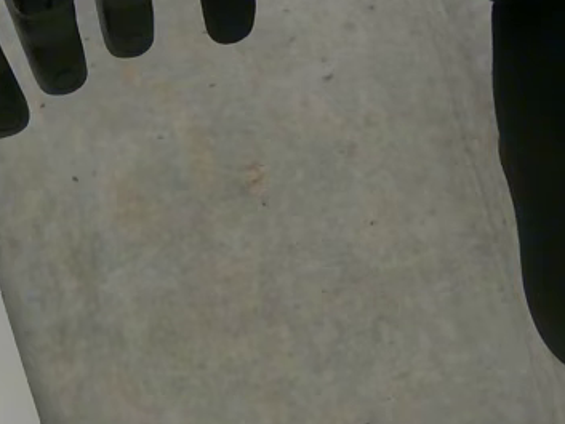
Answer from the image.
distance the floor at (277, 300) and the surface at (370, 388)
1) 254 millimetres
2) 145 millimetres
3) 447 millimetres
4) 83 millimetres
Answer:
2)
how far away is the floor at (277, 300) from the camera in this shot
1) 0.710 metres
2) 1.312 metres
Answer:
1)
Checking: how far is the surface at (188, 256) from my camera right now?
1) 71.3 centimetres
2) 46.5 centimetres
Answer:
1)
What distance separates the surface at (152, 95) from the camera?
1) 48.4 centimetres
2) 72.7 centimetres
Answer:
2)
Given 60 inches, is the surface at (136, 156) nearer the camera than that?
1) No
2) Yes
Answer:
2)
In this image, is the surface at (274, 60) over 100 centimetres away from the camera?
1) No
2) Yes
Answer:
1)
